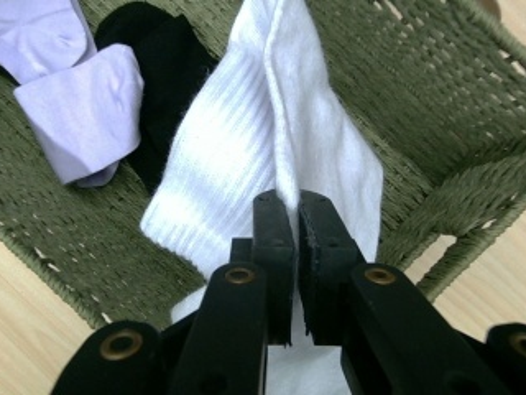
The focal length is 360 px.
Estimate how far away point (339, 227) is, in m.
0.087
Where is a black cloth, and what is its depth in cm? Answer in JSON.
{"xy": [176, 61], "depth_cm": 27.9}
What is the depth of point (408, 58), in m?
0.260
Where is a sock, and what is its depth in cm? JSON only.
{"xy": [87, 135], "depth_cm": 26.6}
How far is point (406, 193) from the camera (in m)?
0.295
